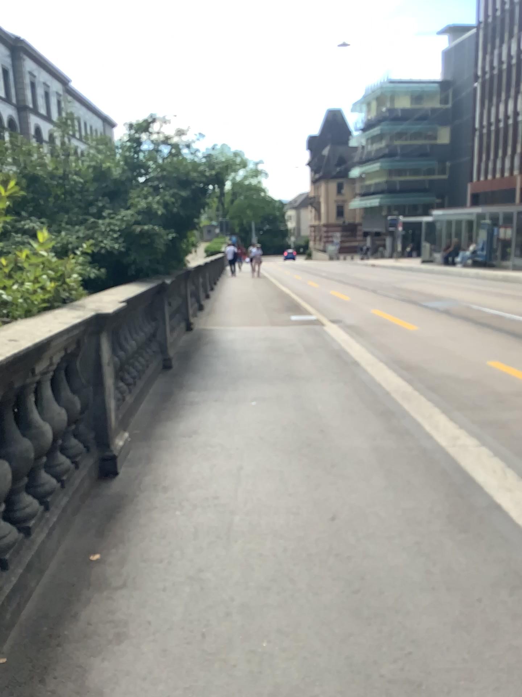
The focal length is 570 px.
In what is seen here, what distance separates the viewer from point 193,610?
2240 millimetres

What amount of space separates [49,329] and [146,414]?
218 cm

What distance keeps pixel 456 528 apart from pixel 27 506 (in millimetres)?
2033

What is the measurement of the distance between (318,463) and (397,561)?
1.17 m

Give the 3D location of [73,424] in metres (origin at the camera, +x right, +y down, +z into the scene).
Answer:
(-1.03, 0.46, 3.18)

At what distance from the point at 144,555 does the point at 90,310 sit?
146 centimetres

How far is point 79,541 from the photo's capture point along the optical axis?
278 centimetres

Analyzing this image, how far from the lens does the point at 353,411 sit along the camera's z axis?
472cm

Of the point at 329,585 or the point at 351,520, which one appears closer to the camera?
the point at 329,585

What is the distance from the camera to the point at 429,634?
2.09 meters

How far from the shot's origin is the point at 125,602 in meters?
2.30

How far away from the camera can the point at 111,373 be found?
379cm

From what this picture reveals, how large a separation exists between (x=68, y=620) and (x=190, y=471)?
1466 millimetres

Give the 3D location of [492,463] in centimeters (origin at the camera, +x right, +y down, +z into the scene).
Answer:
(151, 79, 374)

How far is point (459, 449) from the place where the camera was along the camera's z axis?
3.95 meters

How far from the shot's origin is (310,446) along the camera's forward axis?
3.99 meters

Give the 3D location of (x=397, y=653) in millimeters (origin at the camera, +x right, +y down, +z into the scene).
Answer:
(475, 1082, 1990)

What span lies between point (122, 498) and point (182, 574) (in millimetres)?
889

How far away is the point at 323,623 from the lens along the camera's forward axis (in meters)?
2.15
